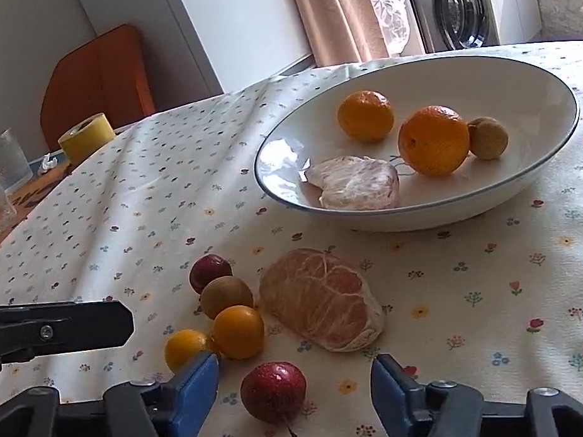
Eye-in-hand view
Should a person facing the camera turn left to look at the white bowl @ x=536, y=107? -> yes
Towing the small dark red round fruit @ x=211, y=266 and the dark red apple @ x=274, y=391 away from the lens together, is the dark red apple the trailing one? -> yes
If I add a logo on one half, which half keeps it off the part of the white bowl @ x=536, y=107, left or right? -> left
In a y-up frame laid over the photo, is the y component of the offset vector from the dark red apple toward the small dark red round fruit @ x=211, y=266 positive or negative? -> positive
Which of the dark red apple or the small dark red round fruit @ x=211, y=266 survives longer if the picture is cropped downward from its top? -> the dark red apple
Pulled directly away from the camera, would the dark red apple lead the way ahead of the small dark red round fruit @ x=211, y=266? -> no
